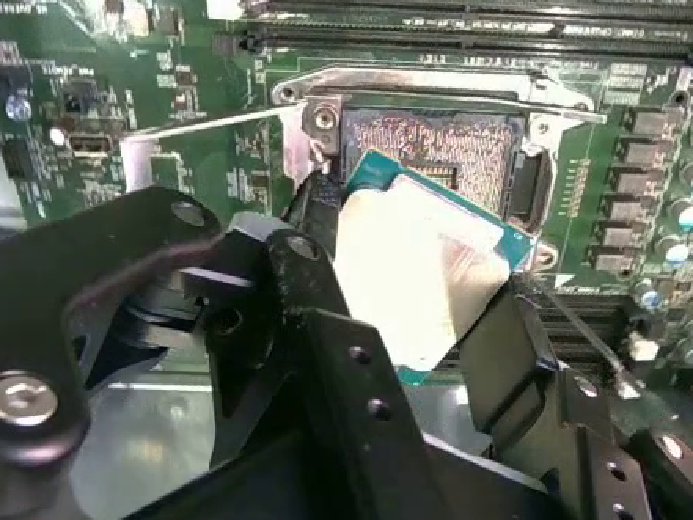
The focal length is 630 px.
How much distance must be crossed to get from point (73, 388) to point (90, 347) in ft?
0.077

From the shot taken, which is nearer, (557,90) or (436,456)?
(436,456)

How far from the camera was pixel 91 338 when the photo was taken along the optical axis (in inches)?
3.36

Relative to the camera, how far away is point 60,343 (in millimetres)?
69

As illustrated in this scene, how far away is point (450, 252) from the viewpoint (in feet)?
0.459

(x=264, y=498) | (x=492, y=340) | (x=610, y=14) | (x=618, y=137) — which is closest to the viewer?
(x=264, y=498)

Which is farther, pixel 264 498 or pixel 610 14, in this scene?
pixel 610 14

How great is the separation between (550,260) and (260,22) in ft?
0.427

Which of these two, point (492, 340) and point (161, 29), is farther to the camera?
point (161, 29)

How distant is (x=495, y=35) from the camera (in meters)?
0.189

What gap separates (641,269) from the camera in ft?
0.759

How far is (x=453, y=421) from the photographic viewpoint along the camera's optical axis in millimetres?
248

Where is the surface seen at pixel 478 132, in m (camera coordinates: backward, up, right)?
(-0.203, 0.041, 0.043)

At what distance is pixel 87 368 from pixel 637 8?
0.587 feet

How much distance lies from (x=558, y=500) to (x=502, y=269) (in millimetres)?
65

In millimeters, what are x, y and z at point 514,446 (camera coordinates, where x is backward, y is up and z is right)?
(-113, -35, 31)

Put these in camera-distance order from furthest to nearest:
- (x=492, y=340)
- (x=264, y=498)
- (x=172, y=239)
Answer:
(x=492, y=340) → (x=172, y=239) → (x=264, y=498)

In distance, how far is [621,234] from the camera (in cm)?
21.7

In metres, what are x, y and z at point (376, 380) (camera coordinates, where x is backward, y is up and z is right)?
(-0.081, -0.016, 0.004)

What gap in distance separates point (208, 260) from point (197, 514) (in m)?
0.050

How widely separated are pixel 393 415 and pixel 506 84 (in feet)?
0.485

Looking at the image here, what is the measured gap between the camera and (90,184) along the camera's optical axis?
22.2 centimetres

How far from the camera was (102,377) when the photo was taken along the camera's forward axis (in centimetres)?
9.2
